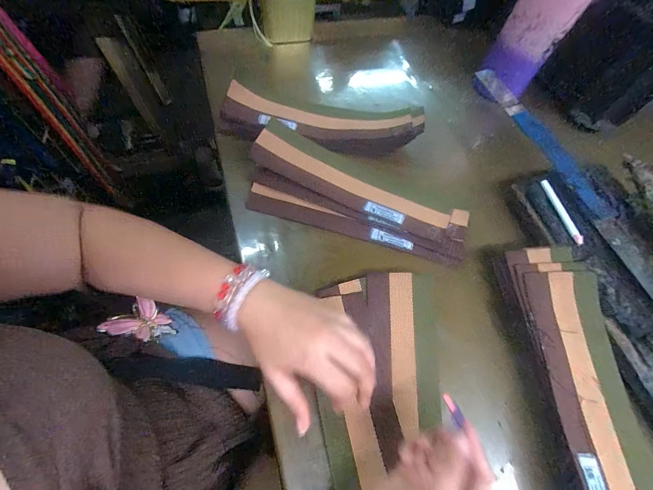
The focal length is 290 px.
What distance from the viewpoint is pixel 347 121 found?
457 millimetres

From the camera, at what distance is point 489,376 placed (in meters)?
0.327

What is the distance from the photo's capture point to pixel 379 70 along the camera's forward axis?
0.753 m

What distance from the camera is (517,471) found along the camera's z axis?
0.940 ft

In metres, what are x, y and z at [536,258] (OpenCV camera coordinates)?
(0.251, 0.016, 0.347)

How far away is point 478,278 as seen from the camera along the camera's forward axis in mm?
358

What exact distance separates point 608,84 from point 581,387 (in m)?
0.510

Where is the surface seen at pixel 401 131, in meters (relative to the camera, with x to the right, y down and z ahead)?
(0.111, -0.170, 0.432)

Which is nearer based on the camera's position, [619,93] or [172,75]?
[619,93]

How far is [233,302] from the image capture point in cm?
25.7

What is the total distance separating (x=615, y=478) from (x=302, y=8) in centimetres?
75.9

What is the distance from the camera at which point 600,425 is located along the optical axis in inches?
10.85

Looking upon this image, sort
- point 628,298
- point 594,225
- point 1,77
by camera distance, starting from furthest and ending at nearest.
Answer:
1. point 1,77
2. point 594,225
3. point 628,298

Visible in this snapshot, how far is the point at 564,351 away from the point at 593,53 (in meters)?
0.498

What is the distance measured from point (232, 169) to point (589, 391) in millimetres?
499

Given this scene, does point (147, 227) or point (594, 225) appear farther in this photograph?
point (594, 225)

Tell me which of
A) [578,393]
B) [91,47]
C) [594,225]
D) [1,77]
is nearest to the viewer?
[578,393]

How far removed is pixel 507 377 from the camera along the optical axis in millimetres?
318

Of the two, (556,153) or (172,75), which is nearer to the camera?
(556,153)

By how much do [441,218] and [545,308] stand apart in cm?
15.6

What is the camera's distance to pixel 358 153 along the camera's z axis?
456 mm

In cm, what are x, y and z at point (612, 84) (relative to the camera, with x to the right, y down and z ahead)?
(48.1, -27.0, 48.8)

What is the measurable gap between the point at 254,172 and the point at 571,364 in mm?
438
